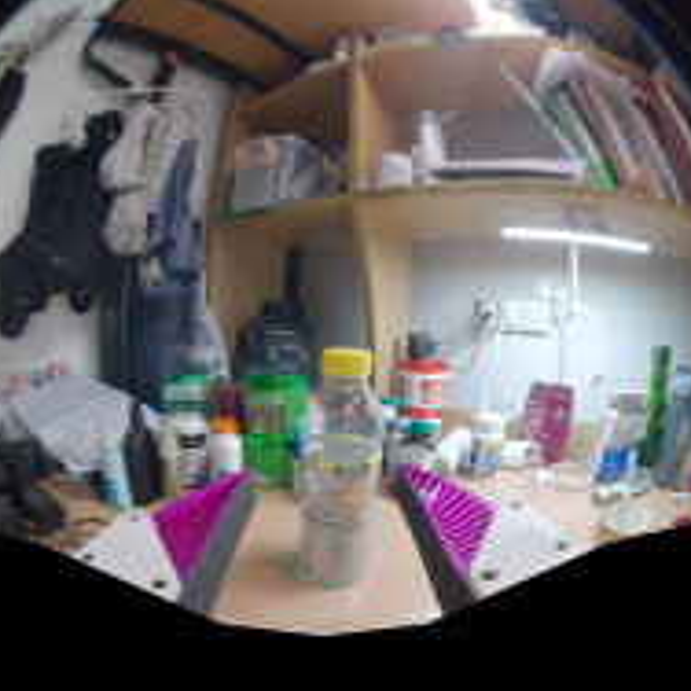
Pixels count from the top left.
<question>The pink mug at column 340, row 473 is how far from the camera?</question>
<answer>Not in view.</answer>
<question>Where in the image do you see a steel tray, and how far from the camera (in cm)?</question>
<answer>Not visible.</answer>
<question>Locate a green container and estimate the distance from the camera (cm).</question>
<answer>column 273, row 413, 43.6 centimeters</answer>
